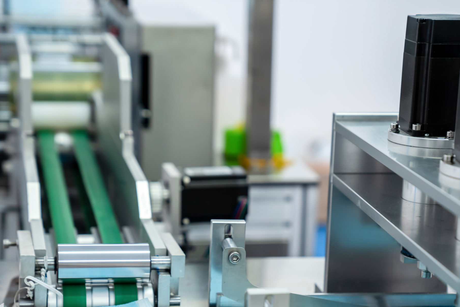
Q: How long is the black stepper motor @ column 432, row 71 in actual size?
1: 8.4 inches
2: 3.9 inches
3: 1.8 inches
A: 2: 3.9 inches
